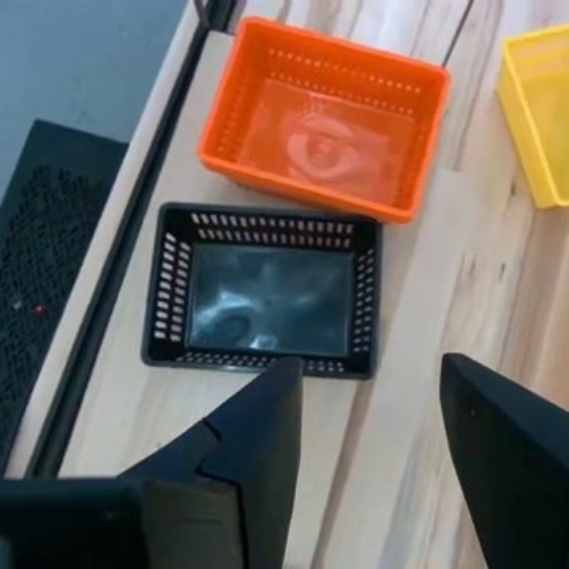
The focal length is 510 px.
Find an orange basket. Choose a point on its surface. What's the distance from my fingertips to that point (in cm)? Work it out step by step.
Where the fingertips would meet: pixel (371, 378), depth: about 11.0 cm
Orange basket: pixel (321, 133), depth: about 42.4 cm
Forward = object depth - fingertip depth = 42.4 - 11.0 = 31.4 cm
Right of the fingertips: about -1.2 cm
Down from the fingertips: about -14.8 cm
Distance = sqrt(forward^2 + right^2 + down^2) = sqrt(31.4^2 + (-1.2)^2 + (-14.8)^2) = 34.7 cm
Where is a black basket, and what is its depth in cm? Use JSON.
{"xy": [264, 275], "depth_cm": 40.9}
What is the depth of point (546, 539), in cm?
6.6
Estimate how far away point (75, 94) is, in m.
1.387
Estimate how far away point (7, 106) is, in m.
1.375
